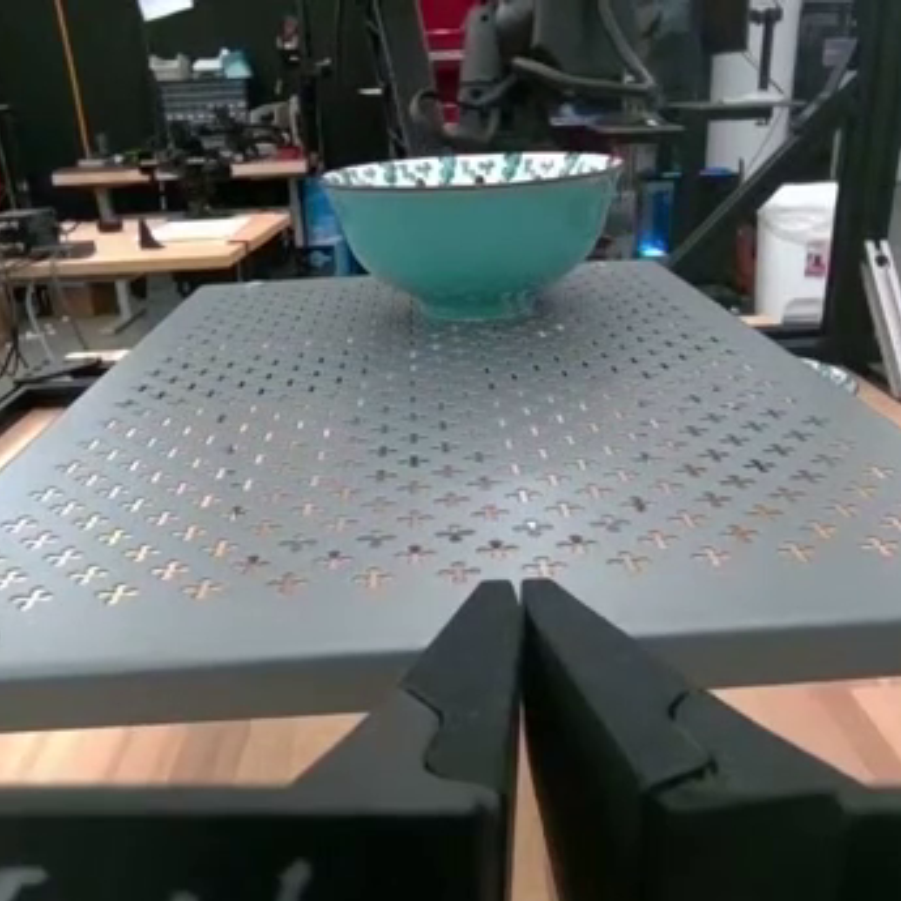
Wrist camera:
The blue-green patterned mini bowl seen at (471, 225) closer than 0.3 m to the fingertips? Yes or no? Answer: Yes
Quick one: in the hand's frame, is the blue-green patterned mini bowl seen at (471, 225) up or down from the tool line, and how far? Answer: 0.037 m up
